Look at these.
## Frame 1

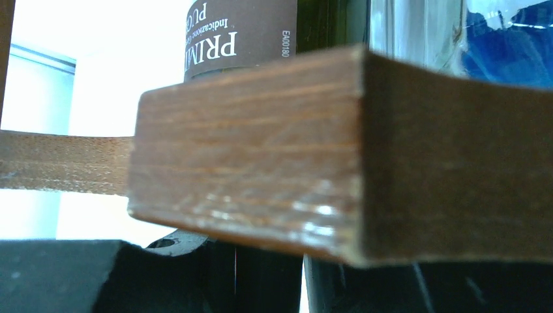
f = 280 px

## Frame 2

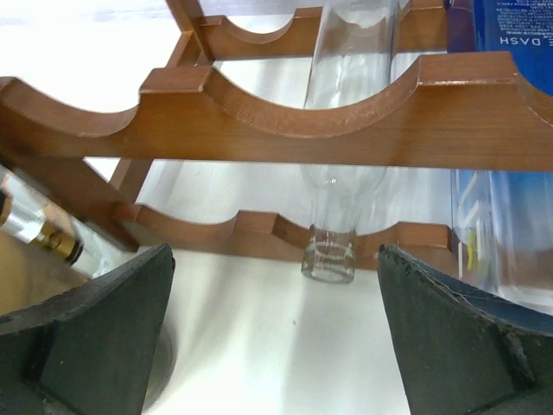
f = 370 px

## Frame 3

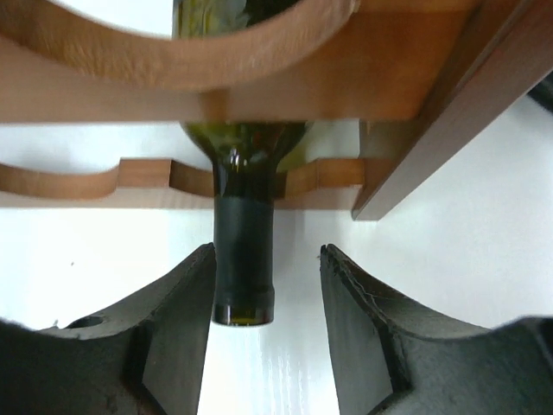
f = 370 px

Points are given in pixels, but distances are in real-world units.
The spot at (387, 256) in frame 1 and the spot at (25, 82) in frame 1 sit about 79 centimeters from each other.
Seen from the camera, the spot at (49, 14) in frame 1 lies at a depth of 45 centimeters.
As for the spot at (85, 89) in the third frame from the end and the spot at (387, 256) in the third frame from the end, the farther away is the spot at (85, 89) in the third frame from the end.
